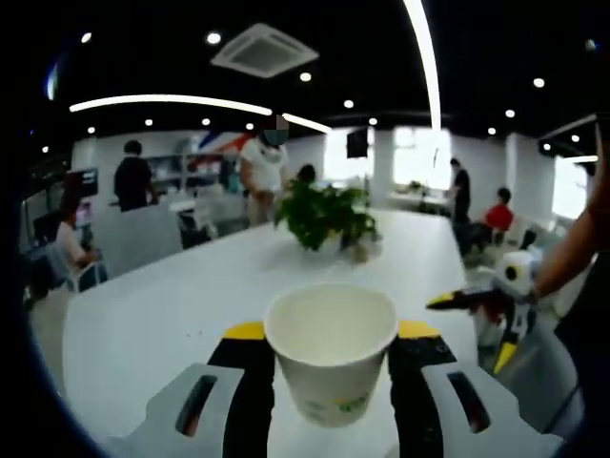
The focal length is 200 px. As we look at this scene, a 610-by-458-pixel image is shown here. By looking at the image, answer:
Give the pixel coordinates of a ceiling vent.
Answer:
(263, 50)

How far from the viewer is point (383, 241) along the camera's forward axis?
1.02m

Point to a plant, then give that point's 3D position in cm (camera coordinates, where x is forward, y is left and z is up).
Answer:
[322, 216], at (67.9, 1.0, 6.3)

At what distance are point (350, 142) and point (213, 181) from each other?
3.90 meters

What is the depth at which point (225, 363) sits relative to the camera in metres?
0.06

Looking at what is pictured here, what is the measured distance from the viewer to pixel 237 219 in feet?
8.76

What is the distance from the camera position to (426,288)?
58.7 cm

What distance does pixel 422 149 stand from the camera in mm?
4444

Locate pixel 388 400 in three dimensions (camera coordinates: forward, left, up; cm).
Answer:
(24.6, -10.6, -27.8)

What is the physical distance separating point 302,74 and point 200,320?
3008 mm

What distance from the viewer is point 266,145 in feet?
4.67

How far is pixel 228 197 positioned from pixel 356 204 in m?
2.40

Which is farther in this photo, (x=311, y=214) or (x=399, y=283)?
(x=311, y=214)

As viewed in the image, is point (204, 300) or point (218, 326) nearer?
point (218, 326)

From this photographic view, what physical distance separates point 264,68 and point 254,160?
61.28 inches

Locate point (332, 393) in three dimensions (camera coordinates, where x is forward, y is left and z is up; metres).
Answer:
(0.074, -0.003, -0.075)

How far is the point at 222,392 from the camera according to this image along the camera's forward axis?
1.83 inches

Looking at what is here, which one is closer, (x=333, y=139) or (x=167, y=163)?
(x=167, y=163)

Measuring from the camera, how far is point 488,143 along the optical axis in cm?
344.4
